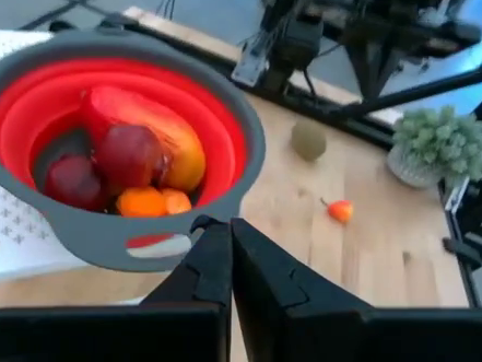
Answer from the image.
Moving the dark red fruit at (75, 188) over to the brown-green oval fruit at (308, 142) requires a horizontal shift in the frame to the right.
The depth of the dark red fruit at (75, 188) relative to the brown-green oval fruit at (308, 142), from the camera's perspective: closer.
